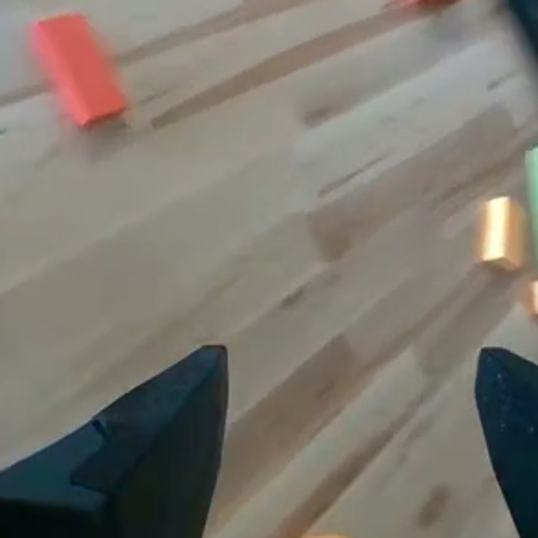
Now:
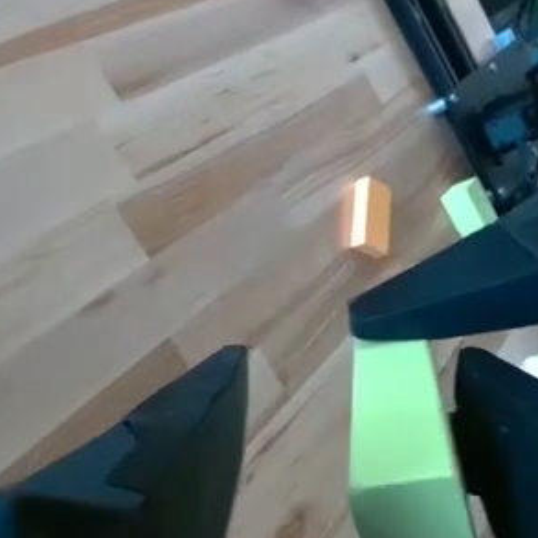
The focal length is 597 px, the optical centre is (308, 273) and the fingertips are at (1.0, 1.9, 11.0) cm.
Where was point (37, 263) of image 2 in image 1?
[247, 265]
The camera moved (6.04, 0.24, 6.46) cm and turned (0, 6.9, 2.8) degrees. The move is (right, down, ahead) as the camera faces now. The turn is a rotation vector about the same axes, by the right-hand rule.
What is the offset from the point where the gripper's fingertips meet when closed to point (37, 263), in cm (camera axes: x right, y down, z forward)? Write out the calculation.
In image 1: (247, 265)
Lens distortion: small
Without the rotation = (247, 265) rotated by (0, -6.9, -2.8) degrees = (173, 270)
Disparity in x = 173 - 37 = 136 px
Pixels from centre = 173 - 308 = -135 px
Depth = (focal length * move right - pixels from centre * move ahead) / disparity = (597 * 6.04 - (-135) * 6.46) / 136 = (3605.88 - (-872.1)) / 136 = 4477.98 / 136 = 32.9 cm
Right of the camera = (x - centre x) * depth / focal length = (37 - 308) * 32.9 / 597 = -14.9 cm
Down from the camera = (y - centre y) * depth / focal length = (263 - 273) * 32.9 / 597 = -0.6 cm
Offset = (right, down, depth) - fingertips = (-14.9, -0.6, 32.9) - (1.0, 1.9, 11.0) = (-15.9, -2.5, 21.9) cm
Would the fingertips close on that exact spot? no
